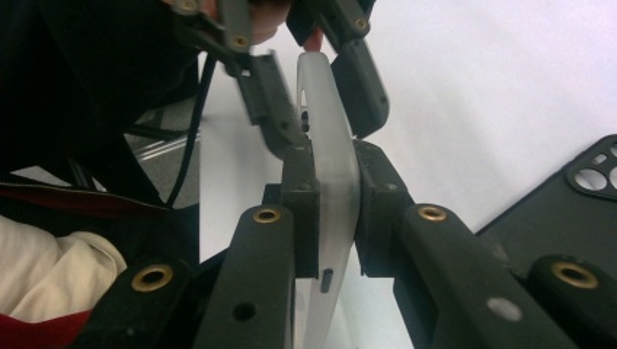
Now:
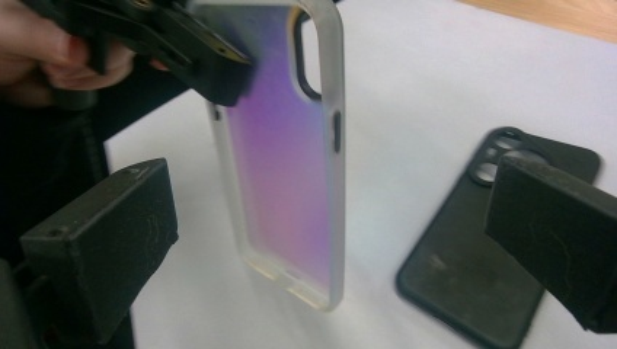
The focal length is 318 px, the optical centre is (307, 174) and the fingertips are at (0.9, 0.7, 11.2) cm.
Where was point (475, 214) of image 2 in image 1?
[557, 217]
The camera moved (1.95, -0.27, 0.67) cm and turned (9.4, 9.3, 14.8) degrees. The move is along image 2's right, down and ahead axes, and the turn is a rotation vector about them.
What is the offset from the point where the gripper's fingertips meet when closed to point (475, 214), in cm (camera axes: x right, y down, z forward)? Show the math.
Match in image 1: (557, 217)
Lens distortion: small, but there's too little parallax to triangulate reliably
Estimated depth: about 22.4 cm
Right of the camera = (x - centre x) * depth / focal length = (475 - 307) * 22.4 / 318 = 11.8 cm
Down from the camera = (y - centre y) * depth / focal length = (214 - 174) * 22.4 / 318 = 2.8 cm
Offset = (right, down, depth) - fingertips = (11.8, 2.8, 22.4) - (0.9, 0.7, 11.2) = (10.9, 2.1, 11.2) cm
Between the fingers? no
